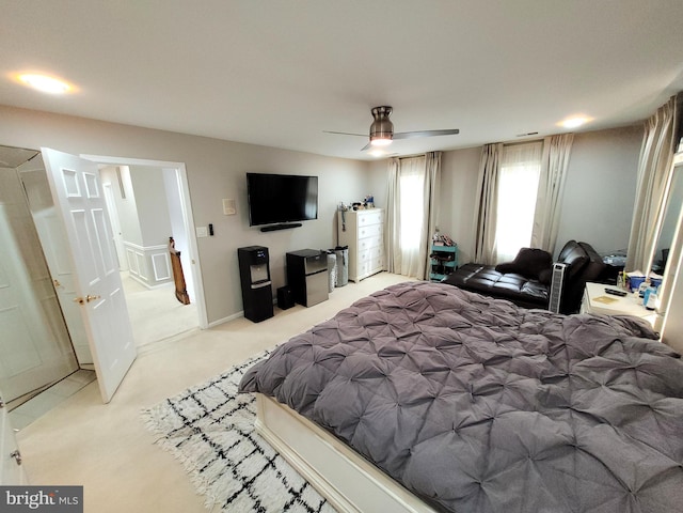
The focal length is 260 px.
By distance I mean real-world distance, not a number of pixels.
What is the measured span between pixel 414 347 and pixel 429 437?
61 cm

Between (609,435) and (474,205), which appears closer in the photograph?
(609,435)

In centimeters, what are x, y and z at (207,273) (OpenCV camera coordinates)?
(-177, 22, 342)

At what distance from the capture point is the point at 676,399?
1.09 metres

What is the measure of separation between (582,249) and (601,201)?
100 centimetres

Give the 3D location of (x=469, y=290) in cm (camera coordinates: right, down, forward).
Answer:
(177, 47, 360)

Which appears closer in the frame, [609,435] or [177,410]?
[609,435]

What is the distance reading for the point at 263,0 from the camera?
1029 mm

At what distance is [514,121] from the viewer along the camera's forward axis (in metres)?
2.86

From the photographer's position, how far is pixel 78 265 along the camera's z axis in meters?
2.03

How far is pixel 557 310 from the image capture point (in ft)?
9.64

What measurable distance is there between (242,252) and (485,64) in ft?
10.5

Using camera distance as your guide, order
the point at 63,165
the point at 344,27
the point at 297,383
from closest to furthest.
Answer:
the point at 344,27, the point at 297,383, the point at 63,165

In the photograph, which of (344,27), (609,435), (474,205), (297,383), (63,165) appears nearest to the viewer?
(609,435)

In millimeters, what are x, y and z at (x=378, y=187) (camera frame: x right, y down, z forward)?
(818, -1530, 5762)

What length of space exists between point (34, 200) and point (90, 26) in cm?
207

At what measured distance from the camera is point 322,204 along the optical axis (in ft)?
16.0

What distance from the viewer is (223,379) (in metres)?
2.47

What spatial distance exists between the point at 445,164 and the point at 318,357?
450 cm

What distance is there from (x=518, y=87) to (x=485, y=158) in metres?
2.55

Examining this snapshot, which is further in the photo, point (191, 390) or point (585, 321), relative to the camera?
point (191, 390)

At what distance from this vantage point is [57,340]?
249 cm

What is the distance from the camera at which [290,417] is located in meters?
1.62
